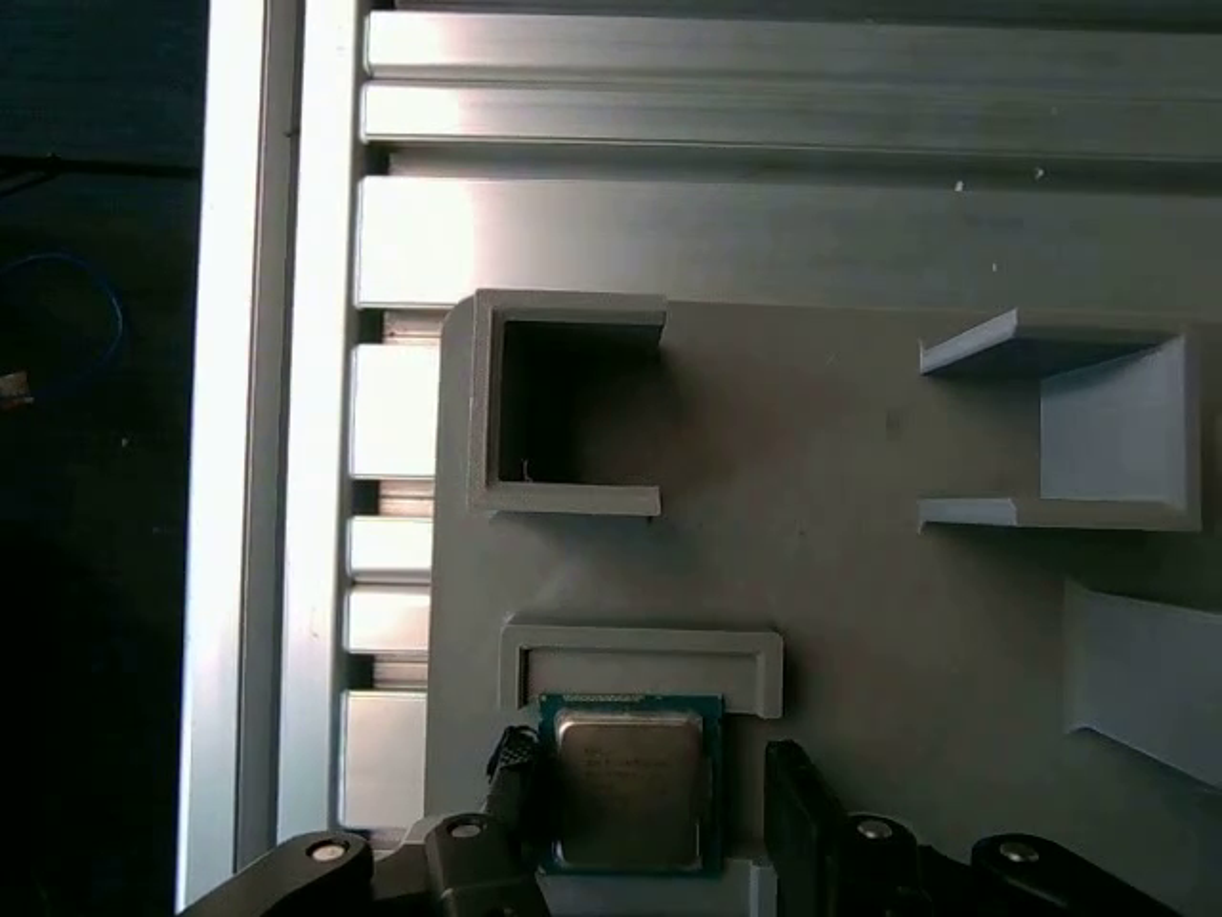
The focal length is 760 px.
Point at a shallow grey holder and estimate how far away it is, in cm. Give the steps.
Pixel: (1114, 381)
Endpoints: (1058, 525), (1063, 317)
Size in pixels = sqrt((1063 - 1058)^2 + (525 - 317)^2) = 208 px
Real size: about 3.7 cm
Depth = focal length * real size / size in pixels = 760 * 3.7 / 208 = 13.5 cm
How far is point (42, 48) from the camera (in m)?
1.061
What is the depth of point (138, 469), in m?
1.040
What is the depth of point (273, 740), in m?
0.175
